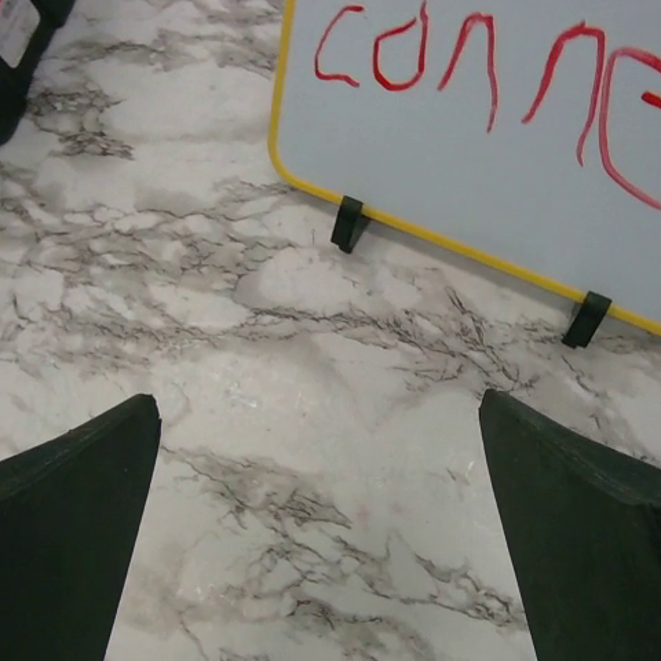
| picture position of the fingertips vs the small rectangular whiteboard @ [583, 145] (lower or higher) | lower |
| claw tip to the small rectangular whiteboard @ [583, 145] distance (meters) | 0.209 |
